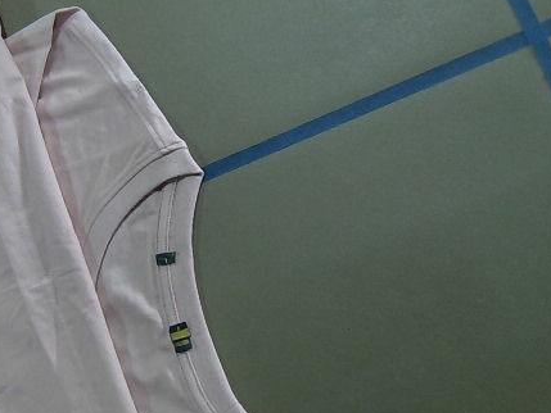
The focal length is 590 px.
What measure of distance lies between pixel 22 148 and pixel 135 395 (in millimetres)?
188

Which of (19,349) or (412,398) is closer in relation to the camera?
(412,398)

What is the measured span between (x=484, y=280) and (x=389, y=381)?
0.252ft

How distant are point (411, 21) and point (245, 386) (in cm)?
24.3

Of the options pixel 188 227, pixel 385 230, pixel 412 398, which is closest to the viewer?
pixel 412 398

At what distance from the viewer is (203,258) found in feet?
1.206

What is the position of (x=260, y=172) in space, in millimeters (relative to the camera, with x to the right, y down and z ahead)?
(-10, -21, 372)

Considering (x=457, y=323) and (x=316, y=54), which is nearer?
(x=457, y=323)

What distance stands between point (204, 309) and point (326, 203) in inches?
3.89

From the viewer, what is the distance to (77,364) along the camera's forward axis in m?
0.363

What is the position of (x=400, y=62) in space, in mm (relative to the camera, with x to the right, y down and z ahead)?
(75, -88, 369)

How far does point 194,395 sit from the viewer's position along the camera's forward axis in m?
0.348

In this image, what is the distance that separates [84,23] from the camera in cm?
42.1

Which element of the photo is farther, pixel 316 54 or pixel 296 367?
pixel 316 54

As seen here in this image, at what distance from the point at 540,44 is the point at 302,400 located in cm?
24.7

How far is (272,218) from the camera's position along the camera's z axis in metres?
0.364

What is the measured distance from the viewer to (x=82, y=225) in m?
0.389

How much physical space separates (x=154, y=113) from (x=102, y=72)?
0.053 m

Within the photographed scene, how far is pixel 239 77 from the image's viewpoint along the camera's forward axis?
0.389 m

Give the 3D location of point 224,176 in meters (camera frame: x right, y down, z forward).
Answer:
(-0.033, -0.019, 0.377)

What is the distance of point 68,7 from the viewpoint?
16.89 inches

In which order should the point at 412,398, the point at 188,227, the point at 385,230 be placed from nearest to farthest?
the point at 412,398 → the point at 385,230 → the point at 188,227

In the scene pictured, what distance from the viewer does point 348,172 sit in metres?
0.360
